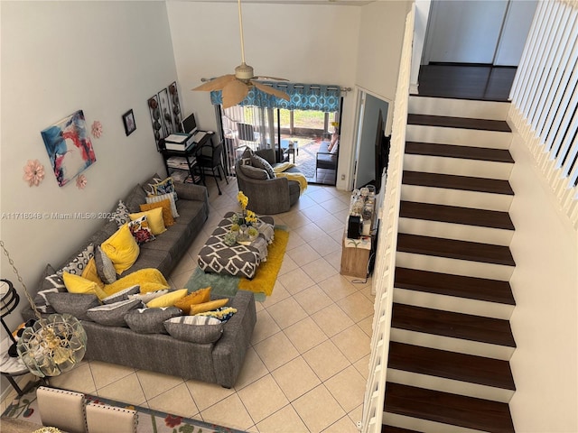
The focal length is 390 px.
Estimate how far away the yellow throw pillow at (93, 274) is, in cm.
484.4
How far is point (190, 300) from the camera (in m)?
4.258
